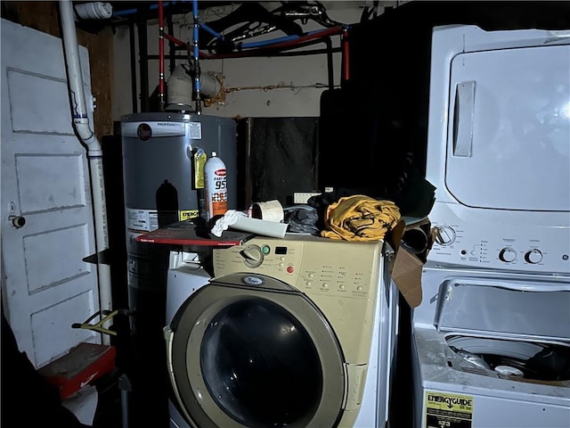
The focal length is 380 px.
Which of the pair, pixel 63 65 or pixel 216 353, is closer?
pixel 216 353

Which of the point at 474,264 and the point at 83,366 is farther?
the point at 83,366

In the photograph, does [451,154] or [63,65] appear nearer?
[451,154]

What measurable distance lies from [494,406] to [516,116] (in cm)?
94

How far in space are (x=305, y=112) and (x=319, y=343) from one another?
60.8 inches

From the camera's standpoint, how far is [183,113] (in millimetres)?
1854

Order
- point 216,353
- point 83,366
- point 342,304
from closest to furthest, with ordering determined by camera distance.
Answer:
1. point 342,304
2. point 216,353
3. point 83,366

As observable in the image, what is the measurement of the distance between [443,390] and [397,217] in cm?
55

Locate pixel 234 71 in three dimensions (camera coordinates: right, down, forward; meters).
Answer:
(-0.32, -0.90, 2.43)

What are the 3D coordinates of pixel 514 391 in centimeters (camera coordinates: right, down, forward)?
(67, 52, 112)

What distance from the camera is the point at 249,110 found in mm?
2422

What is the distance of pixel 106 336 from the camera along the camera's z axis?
96.9 inches

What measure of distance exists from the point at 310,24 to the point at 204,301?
179 centimetres

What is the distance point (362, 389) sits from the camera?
1.16 meters

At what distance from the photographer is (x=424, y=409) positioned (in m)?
1.20

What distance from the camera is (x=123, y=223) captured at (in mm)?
2625

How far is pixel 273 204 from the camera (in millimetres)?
1410

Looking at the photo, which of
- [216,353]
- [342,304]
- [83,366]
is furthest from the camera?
[83,366]

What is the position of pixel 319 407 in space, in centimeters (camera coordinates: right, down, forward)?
(11, 60, 119)

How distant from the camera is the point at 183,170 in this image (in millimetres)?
1880

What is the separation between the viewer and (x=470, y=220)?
139 cm

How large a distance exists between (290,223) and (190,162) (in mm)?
736

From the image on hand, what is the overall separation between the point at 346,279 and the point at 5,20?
2.10m
